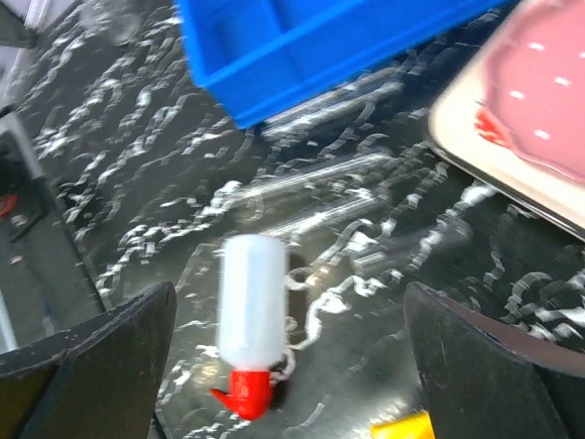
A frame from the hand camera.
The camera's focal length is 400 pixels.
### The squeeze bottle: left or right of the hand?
left

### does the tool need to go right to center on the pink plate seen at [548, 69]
yes

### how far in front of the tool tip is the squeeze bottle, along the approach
about 0.090 m

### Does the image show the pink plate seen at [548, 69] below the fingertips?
no

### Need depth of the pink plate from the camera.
about 0.338 m

